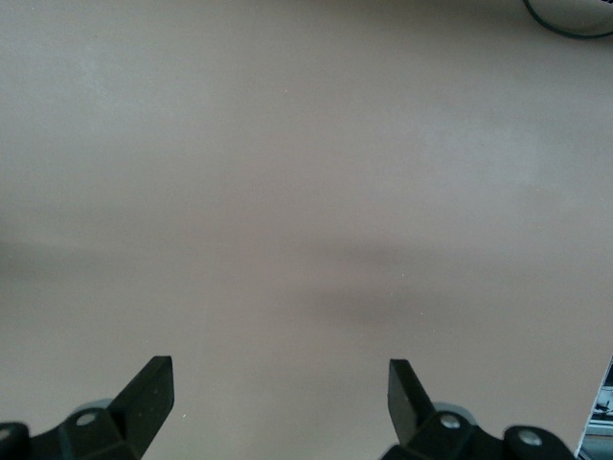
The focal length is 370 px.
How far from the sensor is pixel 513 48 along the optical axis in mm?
557

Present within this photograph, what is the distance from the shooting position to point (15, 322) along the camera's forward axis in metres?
0.54

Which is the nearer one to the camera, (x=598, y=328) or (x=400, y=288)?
(x=400, y=288)

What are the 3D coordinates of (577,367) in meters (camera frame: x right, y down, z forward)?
(0.507, 0.257, 0.694)

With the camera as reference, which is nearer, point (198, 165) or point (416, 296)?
point (198, 165)

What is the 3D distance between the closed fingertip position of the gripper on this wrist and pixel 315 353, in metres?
0.47

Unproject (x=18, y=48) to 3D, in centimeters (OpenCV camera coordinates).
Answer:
(-37.0, -23.4, 47.0)

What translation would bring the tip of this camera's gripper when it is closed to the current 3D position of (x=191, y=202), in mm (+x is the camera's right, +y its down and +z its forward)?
(-160, -102, 374)

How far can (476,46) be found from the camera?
0.55m

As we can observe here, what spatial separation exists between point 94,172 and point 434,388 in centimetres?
65.3

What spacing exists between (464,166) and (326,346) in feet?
1.20

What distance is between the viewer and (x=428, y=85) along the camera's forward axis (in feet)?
1.81

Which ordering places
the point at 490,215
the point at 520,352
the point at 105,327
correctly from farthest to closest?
1. the point at 520,352
2. the point at 490,215
3. the point at 105,327

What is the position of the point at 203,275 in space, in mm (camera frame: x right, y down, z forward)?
(-160, 67, 562)

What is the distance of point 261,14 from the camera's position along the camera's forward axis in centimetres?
50.0

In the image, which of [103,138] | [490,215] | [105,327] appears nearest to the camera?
[103,138]

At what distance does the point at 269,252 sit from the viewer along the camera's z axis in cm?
56.8

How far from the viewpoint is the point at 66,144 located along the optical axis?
0.50 m

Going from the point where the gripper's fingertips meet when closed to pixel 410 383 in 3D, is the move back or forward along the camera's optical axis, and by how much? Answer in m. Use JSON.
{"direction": "back", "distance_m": 0.039}

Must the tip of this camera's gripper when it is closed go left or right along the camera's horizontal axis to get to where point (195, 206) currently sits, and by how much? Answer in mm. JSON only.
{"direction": "left", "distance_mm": 154}

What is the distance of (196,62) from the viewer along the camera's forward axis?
50.1 cm

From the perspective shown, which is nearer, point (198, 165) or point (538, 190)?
point (198, 165)

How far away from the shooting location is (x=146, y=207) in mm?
530

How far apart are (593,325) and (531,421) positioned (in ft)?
0.71

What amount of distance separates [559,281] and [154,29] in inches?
29.85

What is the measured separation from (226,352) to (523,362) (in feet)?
1.75

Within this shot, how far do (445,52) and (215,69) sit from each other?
33.6 cm
